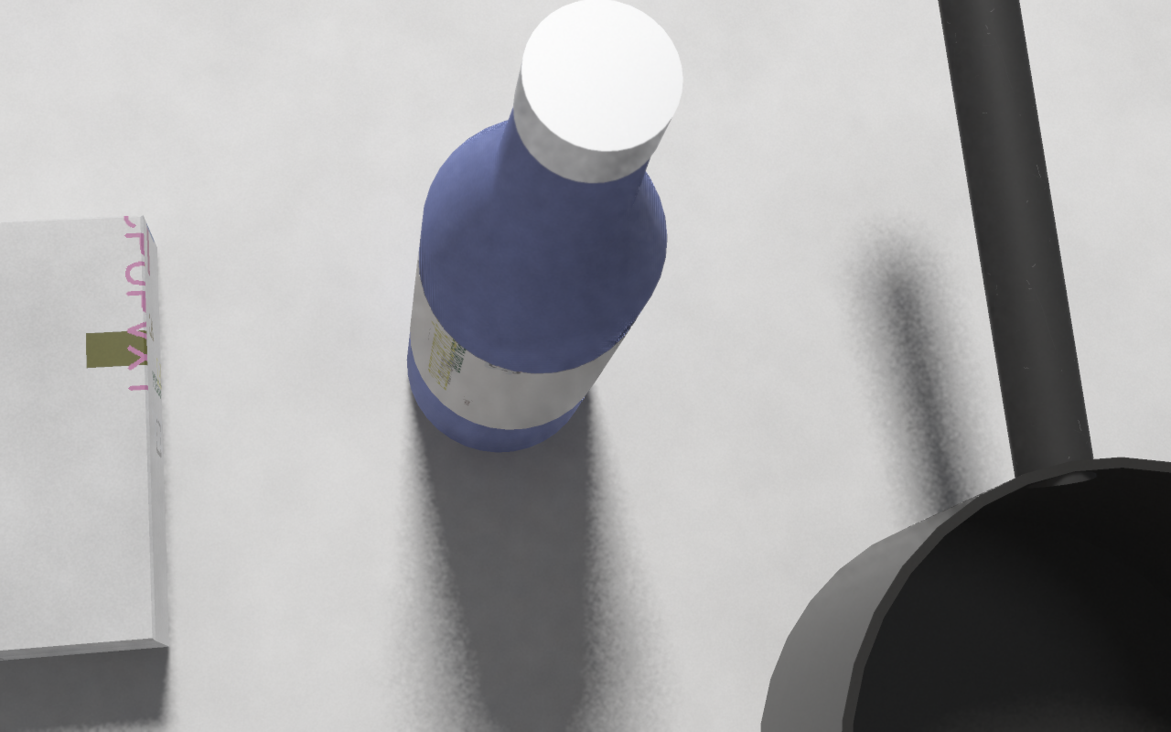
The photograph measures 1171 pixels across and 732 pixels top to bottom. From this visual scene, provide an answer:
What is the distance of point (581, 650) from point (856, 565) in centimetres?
9.1

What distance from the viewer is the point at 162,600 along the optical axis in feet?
1.51

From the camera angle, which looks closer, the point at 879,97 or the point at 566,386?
the point at 566,386

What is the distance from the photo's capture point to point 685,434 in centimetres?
50.8

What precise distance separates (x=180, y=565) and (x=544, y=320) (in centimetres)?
18.3

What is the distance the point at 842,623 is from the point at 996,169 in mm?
134

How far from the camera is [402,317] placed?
1.653ft

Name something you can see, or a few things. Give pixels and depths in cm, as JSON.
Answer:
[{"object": "bottle", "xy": [544, 232], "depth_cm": 32.5}]

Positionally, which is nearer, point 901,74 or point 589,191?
point 589,191

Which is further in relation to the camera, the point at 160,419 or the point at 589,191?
the point at 160,419

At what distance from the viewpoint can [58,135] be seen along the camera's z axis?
0.50 metres

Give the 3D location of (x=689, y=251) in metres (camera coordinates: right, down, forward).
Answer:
(0.035, -0.039, 0.523)

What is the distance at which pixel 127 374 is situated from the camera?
454 mm

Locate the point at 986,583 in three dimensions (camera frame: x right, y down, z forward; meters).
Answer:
(0.132, 0.072, 0.507)

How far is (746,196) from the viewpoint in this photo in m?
0.53

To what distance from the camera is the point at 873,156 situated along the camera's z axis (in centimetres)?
54.1

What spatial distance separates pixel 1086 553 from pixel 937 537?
12.6cm

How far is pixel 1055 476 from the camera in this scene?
1.383ft
